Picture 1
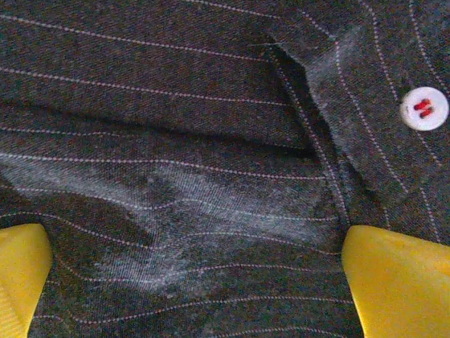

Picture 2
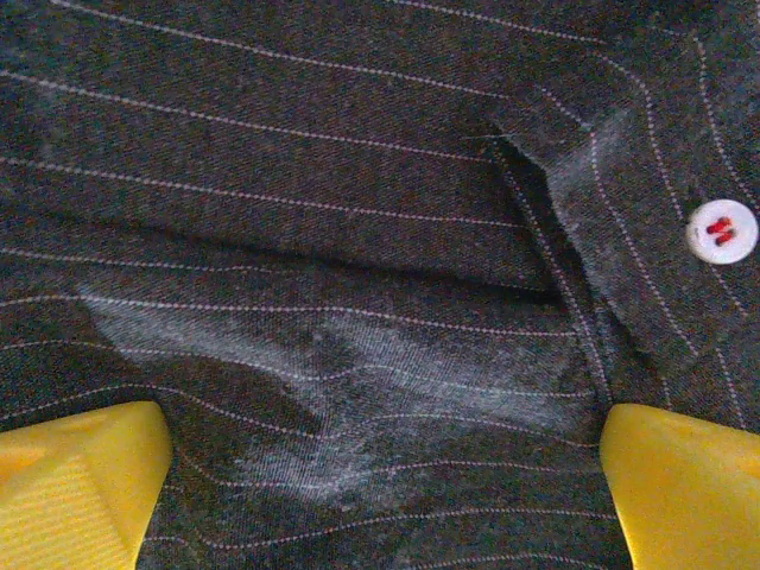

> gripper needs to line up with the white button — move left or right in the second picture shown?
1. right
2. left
1
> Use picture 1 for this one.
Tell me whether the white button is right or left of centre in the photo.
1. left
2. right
2
